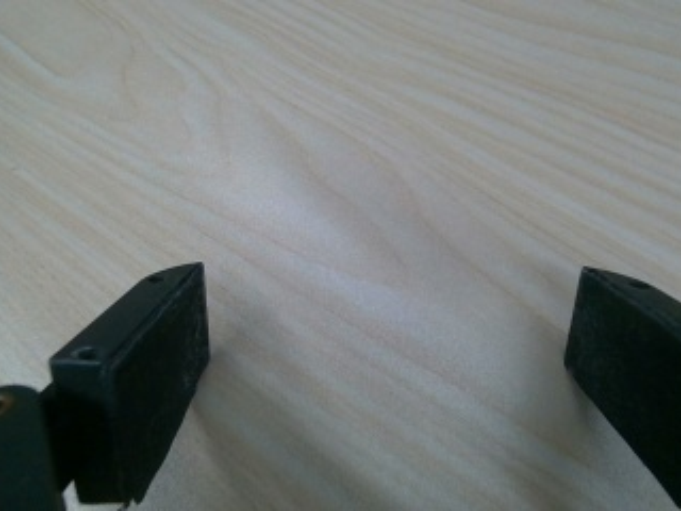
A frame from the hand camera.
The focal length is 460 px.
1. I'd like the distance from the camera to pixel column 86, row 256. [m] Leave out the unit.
0.117
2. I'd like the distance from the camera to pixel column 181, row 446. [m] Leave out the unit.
0.095
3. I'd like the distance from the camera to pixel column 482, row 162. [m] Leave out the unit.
0.130
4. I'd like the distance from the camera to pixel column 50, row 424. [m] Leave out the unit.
0.058
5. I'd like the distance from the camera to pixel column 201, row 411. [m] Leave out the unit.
0.098
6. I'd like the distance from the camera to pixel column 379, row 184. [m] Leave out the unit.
0.127
